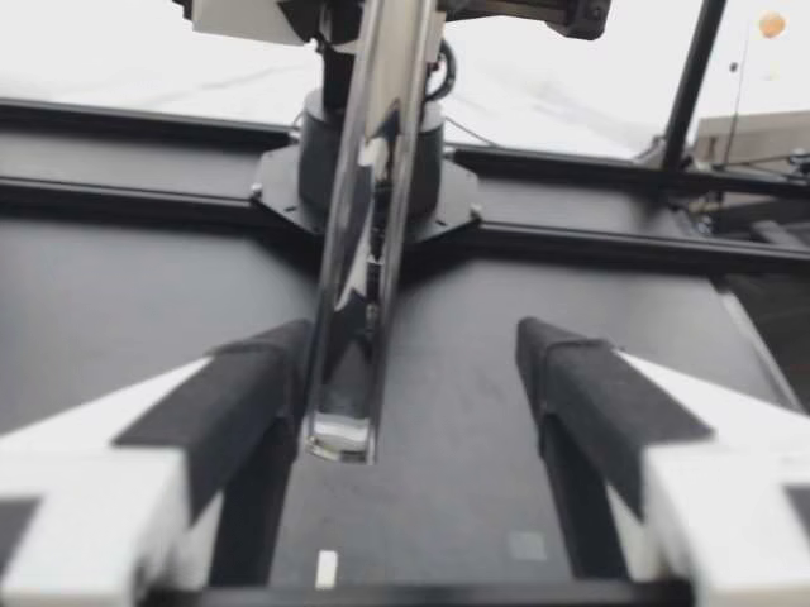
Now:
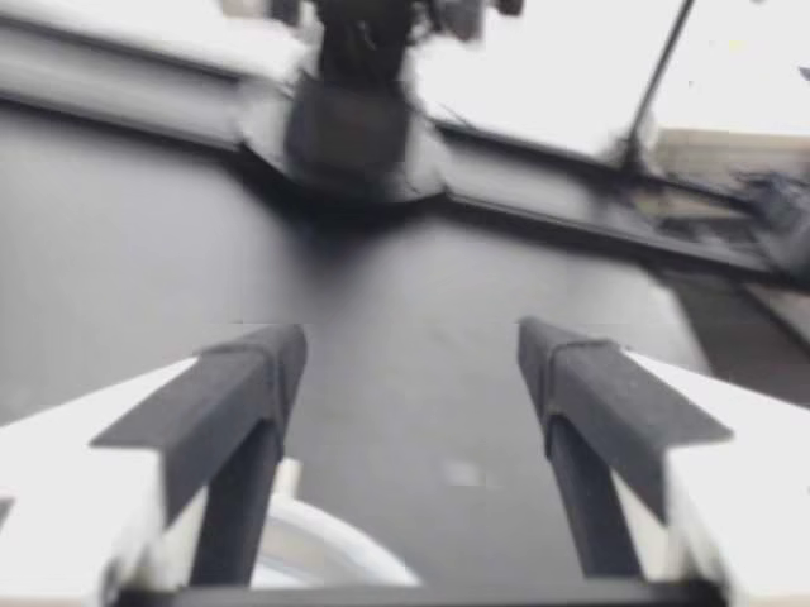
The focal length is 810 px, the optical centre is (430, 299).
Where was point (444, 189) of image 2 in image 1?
[473, 218]
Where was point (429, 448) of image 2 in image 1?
[488, 521]
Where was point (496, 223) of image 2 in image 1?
[536, 248]
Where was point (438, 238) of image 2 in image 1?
[474, 274]
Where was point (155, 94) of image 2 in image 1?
[162, 159]
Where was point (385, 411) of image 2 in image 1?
[434, 483]
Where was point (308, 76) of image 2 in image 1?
[311, 116]
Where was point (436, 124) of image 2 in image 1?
[456, 148]
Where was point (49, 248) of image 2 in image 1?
[57, 342]
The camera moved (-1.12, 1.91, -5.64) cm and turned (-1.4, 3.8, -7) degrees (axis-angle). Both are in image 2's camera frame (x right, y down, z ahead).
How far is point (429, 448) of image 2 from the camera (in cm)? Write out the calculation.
Same point in image 1: (488, 521)
Lens distortion: small
Without the rotation = (488, 521) rotated by (1.4, -3.8, 7) degrees = (408, 502)
Parallax in y = 502 - 448 = 54 px
Pixels from centre = 502 - 299 = 203 px
Depth = (focal length · move down - pixels from centre · move ahead) / parallax = (810 · 1.91 - 203 · (-5.64)) / 54 = (1547.1 - (-1144.92)) / 54 = 2692.02 / 54 = 49.9 cm
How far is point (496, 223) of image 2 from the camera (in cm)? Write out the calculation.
Same point in image 1: (536, 248)
Lens distortion: small
Without the rotation = (536, 248) rotated by (1.4, -3.8, 7) degrees = (489, 239)
Parallax in y = 239 - 223 = 16 px
Pixels from centre = 239 - 299 = -60 px
Depth = (focal length · move down - pixels from centre · move ahead) / parallax = (810 · 1.91 - (-60) · (-5.64)) / 16 = (1547.1 - 338.4) / 16 = 1208.7 / 16 = 75.5 cm
